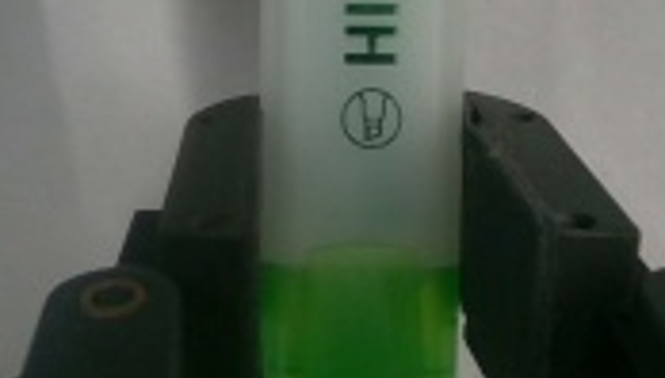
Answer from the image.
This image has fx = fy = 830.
1. Pixel (193, 273) is how far from the camera (cm)? Return JSON.
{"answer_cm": 7.2}
2. Along the camera's depth axis, how much farther is pixel (636, 66) than pixel (426, 166) (cm)? Return JSON.
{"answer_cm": 6.0}
3. Which is nearer in depth, pixel (452, 215) or pixel (82, 1)? Return JSON.
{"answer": "pixel (452, 215)"}
4. Pixel (349, 116) — depth (cm)? Return JSON.
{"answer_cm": 8.0}
5. camera to pixel (643, 127) distance pls
(in cm) Return JSON.
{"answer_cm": 14.0}
6. Work out how far pixel (452, 215) is from pixel (643, 127). (in cm) Return JSON.
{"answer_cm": 6.9}
7. Calculate the distance from pixel (82, 1) to pixel (636, 66). (in cm) Return JSON.
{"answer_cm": 9.3}
